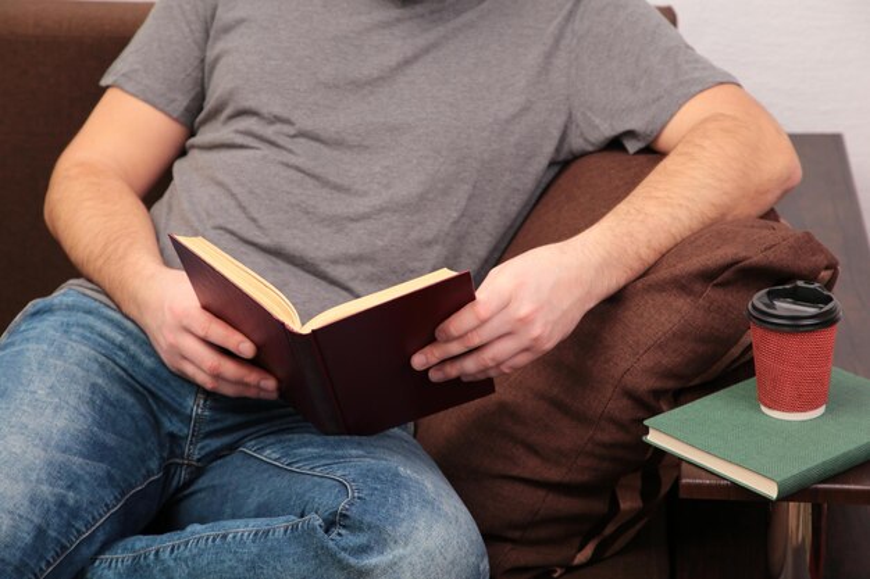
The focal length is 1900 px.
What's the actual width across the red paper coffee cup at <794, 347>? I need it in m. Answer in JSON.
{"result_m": 0.07}

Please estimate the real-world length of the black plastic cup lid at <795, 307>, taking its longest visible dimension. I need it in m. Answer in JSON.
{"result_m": 0.07}

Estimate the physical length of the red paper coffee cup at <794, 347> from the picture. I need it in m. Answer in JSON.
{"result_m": 0.11}

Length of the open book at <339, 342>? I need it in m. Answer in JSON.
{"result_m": 0.29}

